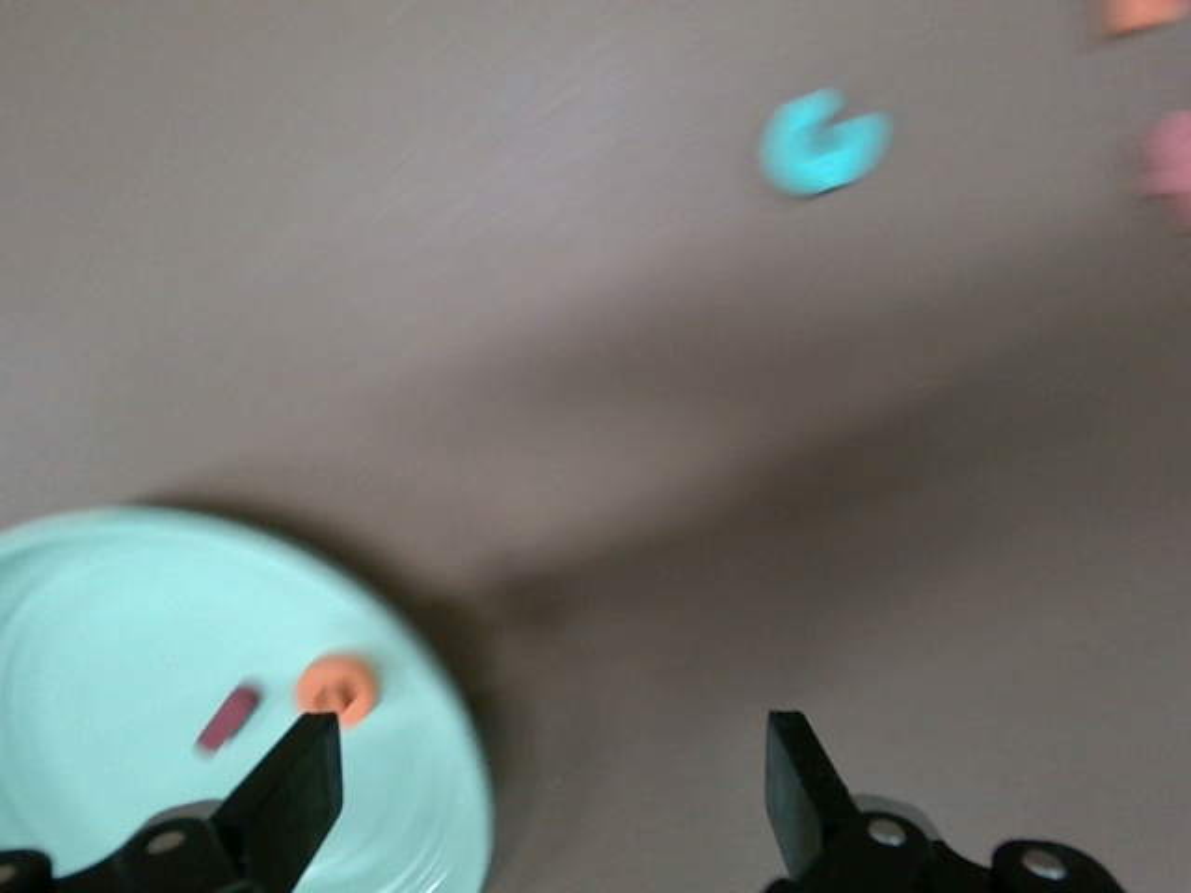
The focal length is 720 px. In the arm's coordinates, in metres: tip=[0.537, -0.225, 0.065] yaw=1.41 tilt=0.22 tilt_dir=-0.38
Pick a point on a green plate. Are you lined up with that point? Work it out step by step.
Green plate: pixel (112, 614)
Going straight down, the gripper lands at: (579, 582)
Gap right in the image ≈ -0.154 m
Gap up in the image ≈ -0.009 m
Image right, in the arm's axes = (cos(yaw), sin(yaw)) = (cos(1.41), sin(1.41)) = (0.160, 0.987)
Image up, in the arm's axes = (-sin(yaw), cos(yaw)) = (-0.987, 0.160)
Move = gap right * image right + gap up * image up = -0.154 * (0.160, 0.987) + (-0.009) * (-0.987, 0.160) = (-0.016, -0.153) m
Target = tip + move = (0.537, -0.225) + (-0.016, -0.153) = (0.521, -0.378) m
Length of the move = sqrt((-0.016)^2 + (-0.153)^2) = 0.154 m
Lined up (within 0.02 m)? 0.154 >= 0.02, so no
